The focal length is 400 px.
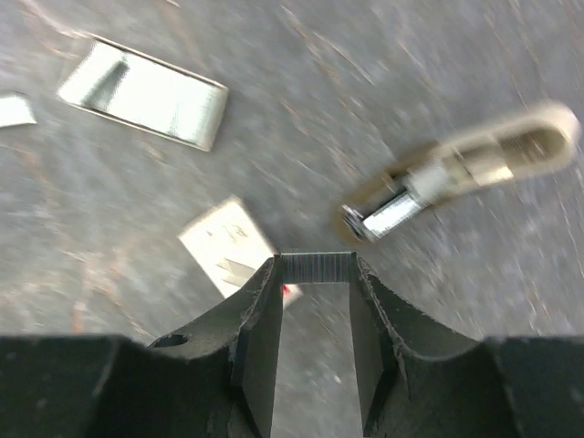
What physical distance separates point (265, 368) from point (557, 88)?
222 millimetres

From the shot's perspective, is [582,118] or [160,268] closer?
[160,268]

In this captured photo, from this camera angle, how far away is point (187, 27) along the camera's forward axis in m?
0.176

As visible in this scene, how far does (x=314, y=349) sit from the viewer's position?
0.704ft

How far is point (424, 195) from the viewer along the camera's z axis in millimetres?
185

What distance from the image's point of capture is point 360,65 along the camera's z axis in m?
0.191

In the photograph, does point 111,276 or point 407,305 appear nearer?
point 407,305

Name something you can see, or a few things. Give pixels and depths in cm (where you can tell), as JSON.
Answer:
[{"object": "whitish box", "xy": [227, 242], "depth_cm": 17.9}, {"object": "blurred beige stapler", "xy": [483, 161], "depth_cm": 16.6}, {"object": "clear lid", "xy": [150, 95]}]

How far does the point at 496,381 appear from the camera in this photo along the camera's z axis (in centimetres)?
3.2

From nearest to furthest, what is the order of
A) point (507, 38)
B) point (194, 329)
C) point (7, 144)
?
point (194, 329) < point (7, 144) < point (507, 38)

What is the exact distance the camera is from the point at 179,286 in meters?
0.196

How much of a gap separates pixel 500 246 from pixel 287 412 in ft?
0.508

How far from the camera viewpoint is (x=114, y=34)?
17.2cm

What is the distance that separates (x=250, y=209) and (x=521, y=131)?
0.405 feet

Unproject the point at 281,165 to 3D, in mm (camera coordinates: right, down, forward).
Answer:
(-5, -26, 194)

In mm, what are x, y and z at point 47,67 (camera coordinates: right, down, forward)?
(-101, -63, 171)

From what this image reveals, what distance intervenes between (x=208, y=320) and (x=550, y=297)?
0.774 ft

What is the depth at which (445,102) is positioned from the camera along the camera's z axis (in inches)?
7.94
